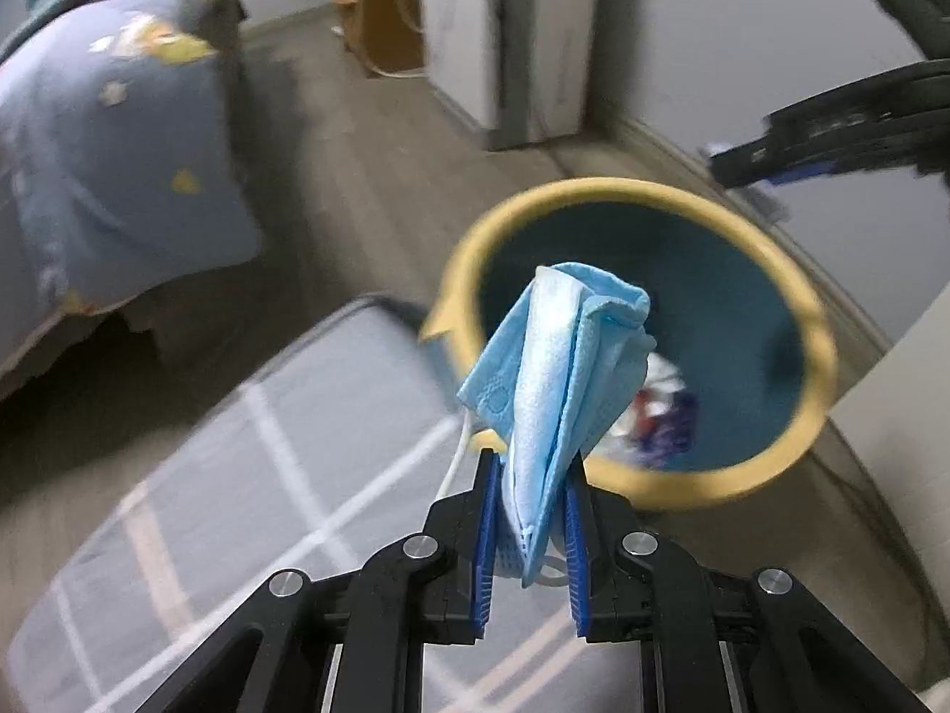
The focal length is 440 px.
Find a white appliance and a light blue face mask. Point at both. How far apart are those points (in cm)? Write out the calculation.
White appliance: at (509, 50), depth ≈ 67.2 cm
Light blue face mask: at (561, 365), depth ≈ 10.5 cm
Gap across the image ≈ 55.3 cm
Depth gap = 67.2 - 10.5 = 56.7 cm
Total distance = √(gap across the image² + depth gap²) = √(55.3² + 56.7²) = 79.2 cm
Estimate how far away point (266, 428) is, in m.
0.238
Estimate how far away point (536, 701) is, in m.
0.165
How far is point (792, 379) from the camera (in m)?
0.272
